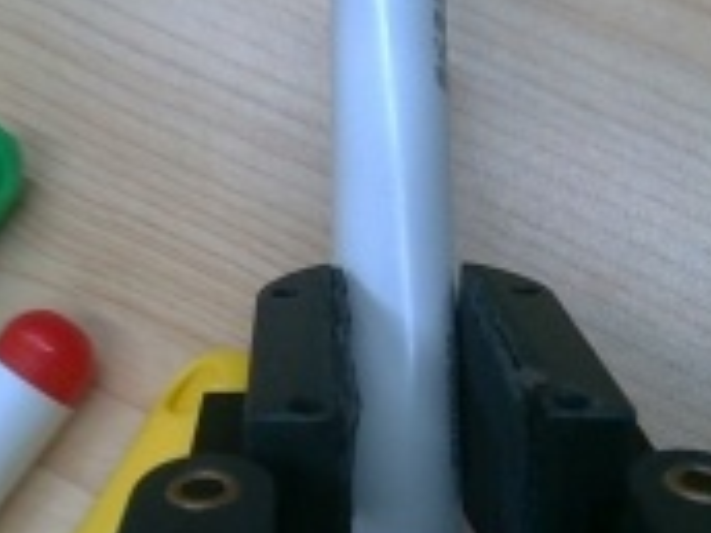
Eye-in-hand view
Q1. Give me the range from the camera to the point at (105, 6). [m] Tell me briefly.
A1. The point at (105, 6) sits 0.154 m from the camera.

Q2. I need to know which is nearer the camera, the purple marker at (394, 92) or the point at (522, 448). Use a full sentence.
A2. In this photo, of the purple marker at (394, 92) and the point at (522, 448), the one closer to the camera is the point at (522, 448).

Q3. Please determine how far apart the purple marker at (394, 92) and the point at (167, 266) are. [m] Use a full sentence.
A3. The 3D distance between the purple marker at (394, 92) and the point at (167, 266) comes to 0.053 m.

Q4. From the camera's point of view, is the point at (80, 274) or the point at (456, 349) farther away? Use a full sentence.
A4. Checking the point at (456, 349) against the point at (80, 274), the farther from the camera turns out to be the point at (80, 274).

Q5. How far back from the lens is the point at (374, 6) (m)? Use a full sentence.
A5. The point at (374, 6) lies at roughly 0.106 m from the camera.

